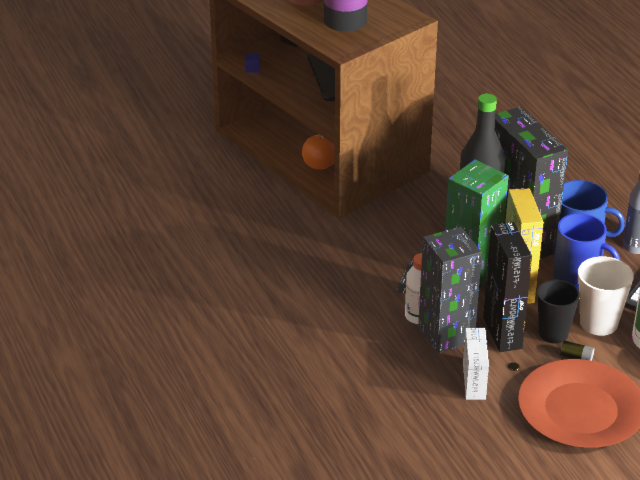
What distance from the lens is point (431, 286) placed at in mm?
2586

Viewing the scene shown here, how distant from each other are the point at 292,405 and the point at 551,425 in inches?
15.90

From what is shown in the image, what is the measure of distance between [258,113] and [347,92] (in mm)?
431

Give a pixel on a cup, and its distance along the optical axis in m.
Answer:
(603,293), 2.599 m

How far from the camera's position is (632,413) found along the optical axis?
2.509m

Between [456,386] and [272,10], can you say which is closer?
[456,386]

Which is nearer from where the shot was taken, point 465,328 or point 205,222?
point 465,328

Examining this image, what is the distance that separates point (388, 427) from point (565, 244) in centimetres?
46.9

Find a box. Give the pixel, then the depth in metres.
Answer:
(507, 286), 2.550 metres

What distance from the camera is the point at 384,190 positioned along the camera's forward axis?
2967 mm

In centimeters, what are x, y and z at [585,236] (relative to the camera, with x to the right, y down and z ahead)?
(45.7, -0.6, 278.3)

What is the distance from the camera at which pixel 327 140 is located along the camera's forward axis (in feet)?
9.792

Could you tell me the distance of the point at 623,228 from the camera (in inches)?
111.30

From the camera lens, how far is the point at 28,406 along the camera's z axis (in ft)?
8.323

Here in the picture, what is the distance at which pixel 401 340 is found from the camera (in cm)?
266.0

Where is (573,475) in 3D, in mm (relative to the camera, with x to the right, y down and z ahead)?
(380, 353, 2423)

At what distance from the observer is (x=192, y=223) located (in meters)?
2.907

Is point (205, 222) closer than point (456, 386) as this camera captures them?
No

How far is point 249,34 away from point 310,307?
609mm
